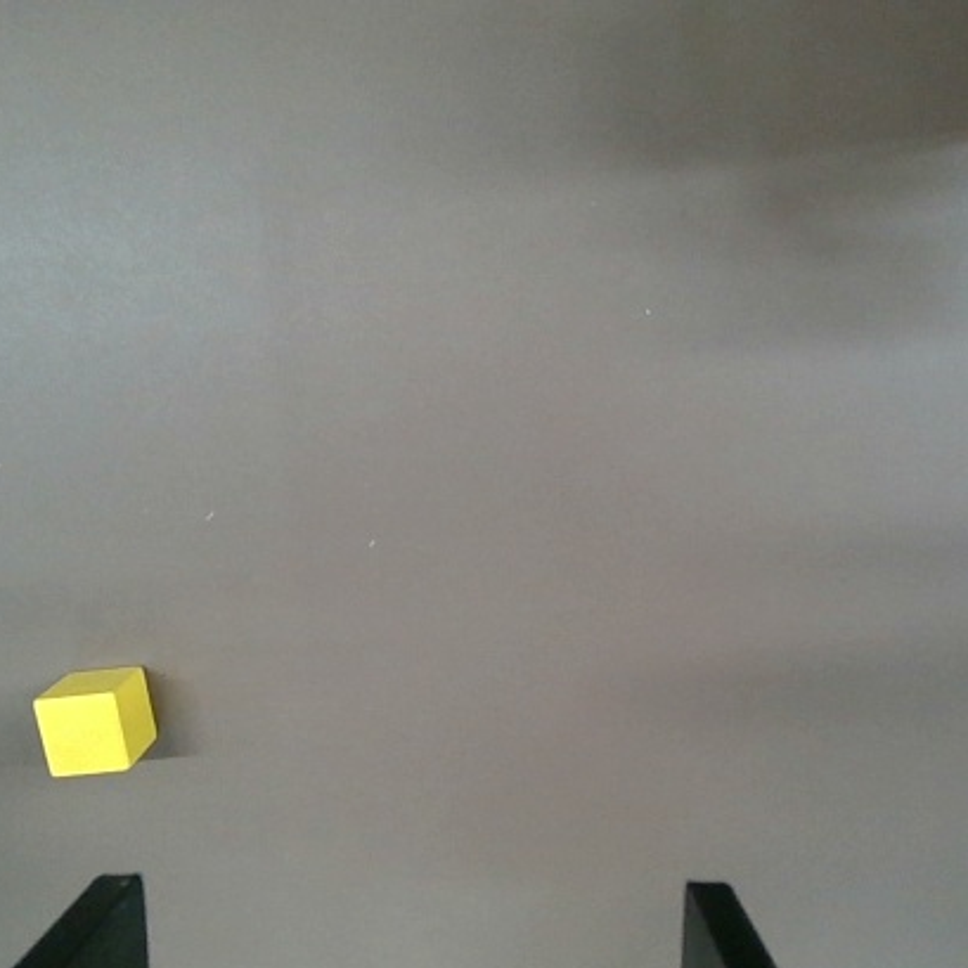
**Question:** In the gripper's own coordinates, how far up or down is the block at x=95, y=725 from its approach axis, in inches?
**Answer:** 2.9 down

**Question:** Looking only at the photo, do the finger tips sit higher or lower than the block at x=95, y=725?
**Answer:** lower

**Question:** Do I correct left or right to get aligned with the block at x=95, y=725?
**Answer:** left

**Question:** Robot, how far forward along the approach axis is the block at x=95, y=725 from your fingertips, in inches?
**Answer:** 14.4

